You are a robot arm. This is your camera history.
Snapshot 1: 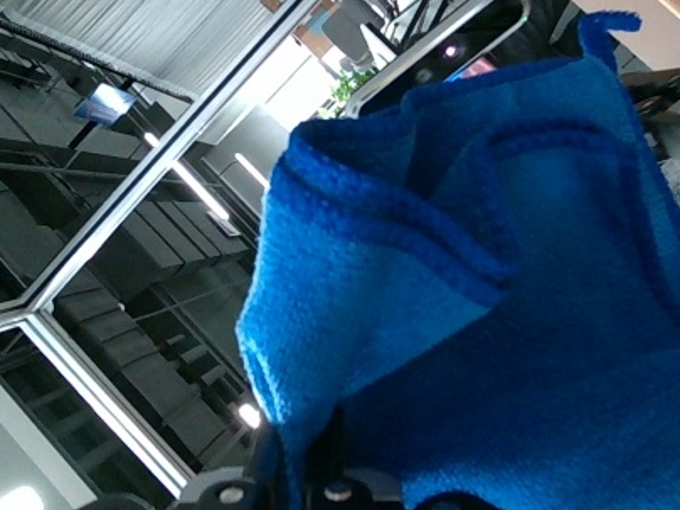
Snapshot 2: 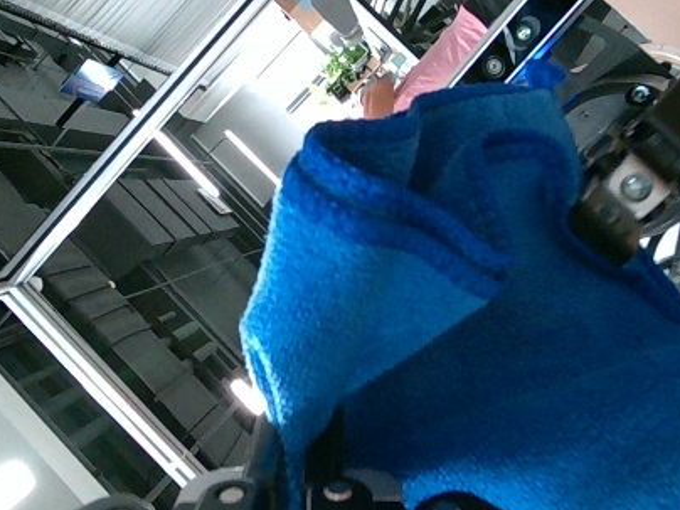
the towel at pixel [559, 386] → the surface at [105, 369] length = 121.8 cm
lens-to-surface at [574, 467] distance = 13.8 cm
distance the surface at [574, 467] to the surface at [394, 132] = 8.0 cm
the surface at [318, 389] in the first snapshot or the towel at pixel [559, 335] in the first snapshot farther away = the towel at pixel [559, 335] in the first snapshot
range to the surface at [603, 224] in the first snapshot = 17.0 cm
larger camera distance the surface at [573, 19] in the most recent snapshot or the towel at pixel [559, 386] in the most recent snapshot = the surface at [573, 19] in the most recent snapshot
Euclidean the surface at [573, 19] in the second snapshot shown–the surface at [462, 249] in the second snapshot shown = 19.3 cm
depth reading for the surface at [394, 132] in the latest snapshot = 14.5 cm
